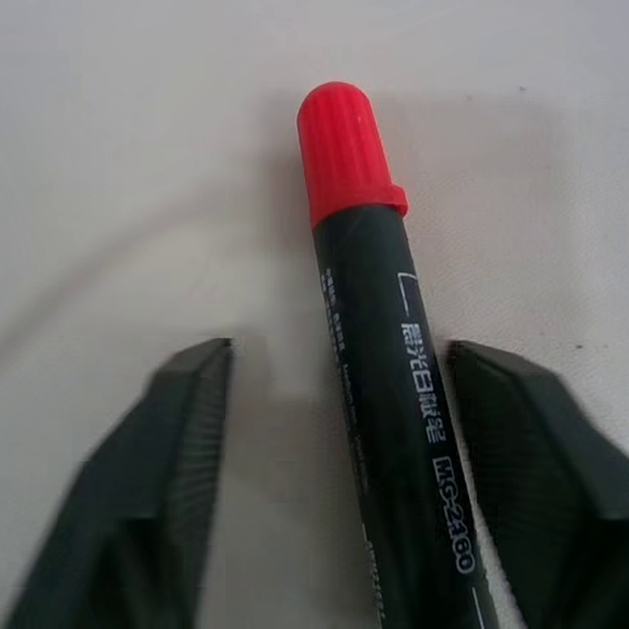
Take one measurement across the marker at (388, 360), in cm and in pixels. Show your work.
Real size ≈ 1.7 cm
Opposite edges: (338, 371), (433, 351)
Apparent size = √((433 − 338)² + (371 − 351)²) = 97 px
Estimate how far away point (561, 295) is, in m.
0.11
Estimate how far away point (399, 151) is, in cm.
11.4
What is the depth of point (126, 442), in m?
0.07
